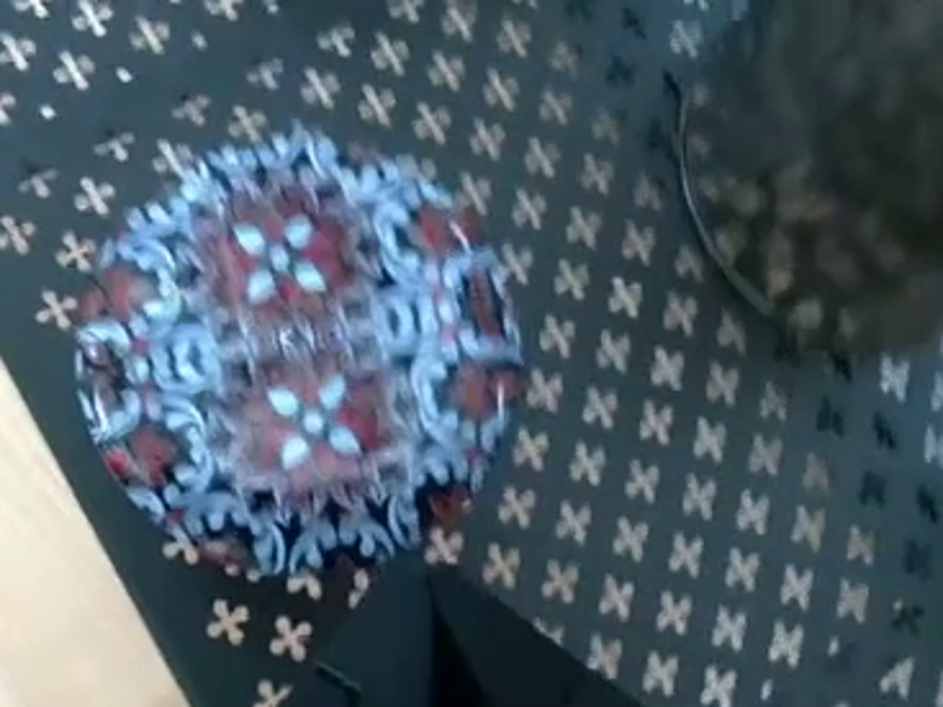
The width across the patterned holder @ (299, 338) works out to 59 mm.
